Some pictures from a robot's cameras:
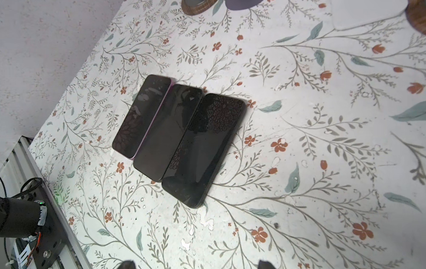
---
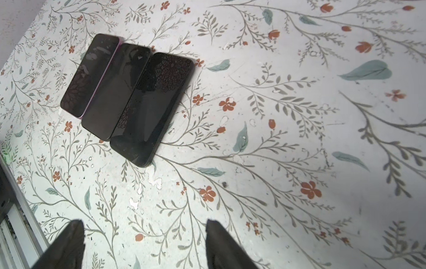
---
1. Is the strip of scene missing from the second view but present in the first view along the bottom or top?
Top.
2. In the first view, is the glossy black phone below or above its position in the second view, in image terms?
Below.
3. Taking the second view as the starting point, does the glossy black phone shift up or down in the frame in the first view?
Down.
